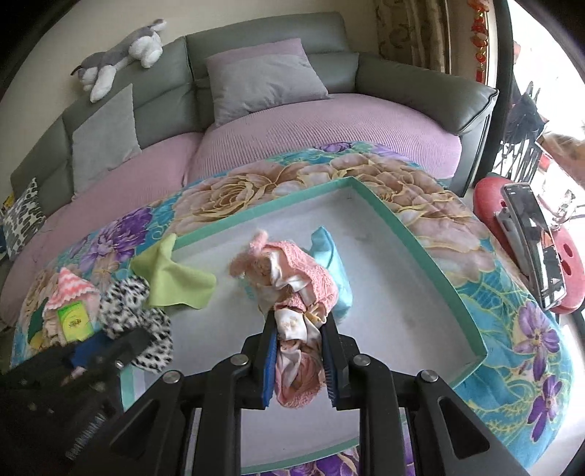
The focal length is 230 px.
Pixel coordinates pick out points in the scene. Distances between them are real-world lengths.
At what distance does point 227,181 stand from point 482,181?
0.471 m

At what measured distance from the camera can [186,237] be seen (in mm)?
235

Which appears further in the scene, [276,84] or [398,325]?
[276,84]

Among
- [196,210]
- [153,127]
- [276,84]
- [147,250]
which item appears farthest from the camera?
[153,127]

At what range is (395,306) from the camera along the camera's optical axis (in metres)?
0.176

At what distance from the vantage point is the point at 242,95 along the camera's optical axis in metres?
0.590

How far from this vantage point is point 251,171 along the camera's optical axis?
366 millimetres

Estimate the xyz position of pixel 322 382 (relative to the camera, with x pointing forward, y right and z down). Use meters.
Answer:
(0.100, 0.013, 0.062)

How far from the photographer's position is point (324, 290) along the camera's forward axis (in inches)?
4.56

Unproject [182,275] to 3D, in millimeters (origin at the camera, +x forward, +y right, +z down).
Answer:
(182, -102, 16)

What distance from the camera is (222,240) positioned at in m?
0.249

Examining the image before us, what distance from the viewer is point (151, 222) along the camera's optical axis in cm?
32.2

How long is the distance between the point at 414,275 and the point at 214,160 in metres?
0.465

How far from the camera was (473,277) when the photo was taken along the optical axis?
16.5cm

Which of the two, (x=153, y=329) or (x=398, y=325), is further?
(x=398, y=325)

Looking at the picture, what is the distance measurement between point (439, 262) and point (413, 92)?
76.3 centimetres

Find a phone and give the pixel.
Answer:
(530, 242)

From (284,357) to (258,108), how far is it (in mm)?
765
